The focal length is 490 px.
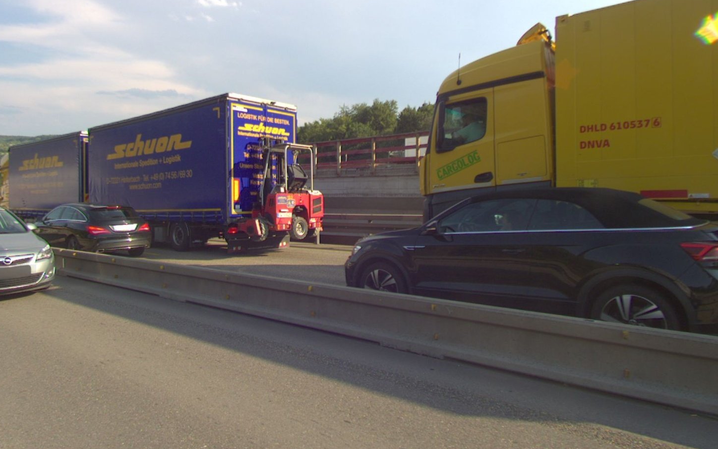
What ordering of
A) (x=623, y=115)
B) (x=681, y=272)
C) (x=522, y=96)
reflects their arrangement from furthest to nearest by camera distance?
(x=522, y=96), (x=623, y=115), (x=681, y=272)

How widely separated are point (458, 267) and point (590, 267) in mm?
1266

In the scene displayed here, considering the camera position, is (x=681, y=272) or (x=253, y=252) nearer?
(x=681, y=272)

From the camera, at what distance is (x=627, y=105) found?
694cm

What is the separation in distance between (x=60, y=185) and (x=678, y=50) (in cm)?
1935

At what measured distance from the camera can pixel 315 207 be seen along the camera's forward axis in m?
12.9

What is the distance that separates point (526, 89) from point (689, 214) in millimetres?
3683

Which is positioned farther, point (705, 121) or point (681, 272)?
point (705, 121)

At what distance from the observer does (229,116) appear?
1175 centimetres

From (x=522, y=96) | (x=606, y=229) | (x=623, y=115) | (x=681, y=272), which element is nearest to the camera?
(x=681, y=272)

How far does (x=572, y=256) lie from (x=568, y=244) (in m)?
0.12

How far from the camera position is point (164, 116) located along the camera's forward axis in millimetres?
13700

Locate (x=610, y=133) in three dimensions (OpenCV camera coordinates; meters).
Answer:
(3.38, -1.22, 7.10)

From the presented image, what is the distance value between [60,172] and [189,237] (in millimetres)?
8556

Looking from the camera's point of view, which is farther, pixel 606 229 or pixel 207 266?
pixel 207 266

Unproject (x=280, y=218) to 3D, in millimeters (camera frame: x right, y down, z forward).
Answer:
(-1950, -161, 12038)

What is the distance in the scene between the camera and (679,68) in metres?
6.62

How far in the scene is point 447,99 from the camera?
8310 mm

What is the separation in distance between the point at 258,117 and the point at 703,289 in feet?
33.9

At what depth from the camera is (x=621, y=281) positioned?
15.2ft

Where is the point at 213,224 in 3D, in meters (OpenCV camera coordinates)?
(-3.94, 0.02, 13.06)

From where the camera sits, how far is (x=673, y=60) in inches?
260

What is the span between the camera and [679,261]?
441 centimetres
